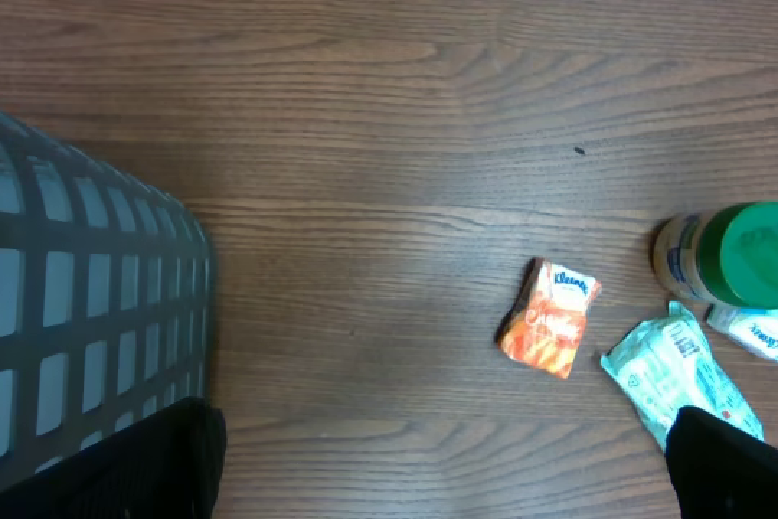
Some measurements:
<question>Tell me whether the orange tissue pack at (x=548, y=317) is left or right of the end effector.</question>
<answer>Pretty sure it's right.</answer>
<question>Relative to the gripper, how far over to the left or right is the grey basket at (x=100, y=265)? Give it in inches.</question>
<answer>Best guess: 5.6 in to the left.</answer>
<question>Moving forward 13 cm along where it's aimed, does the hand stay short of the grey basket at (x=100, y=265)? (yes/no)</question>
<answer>No.</answer>
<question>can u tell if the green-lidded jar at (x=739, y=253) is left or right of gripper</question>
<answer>Right for the green-lidded jar at (x=739, y=253).</answer>
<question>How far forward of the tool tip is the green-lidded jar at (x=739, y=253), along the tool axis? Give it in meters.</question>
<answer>0.180 m from the fingertips.</answer>
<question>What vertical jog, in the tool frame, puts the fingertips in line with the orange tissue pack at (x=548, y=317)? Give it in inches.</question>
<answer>Move 4.2 in down.</answer>
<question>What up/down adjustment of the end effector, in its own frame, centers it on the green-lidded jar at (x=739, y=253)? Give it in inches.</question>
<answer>You'd move 1.8 in down.</answer>
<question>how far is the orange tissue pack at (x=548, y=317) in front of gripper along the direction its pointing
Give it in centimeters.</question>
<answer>That'd be 20.5 cm.</answer>
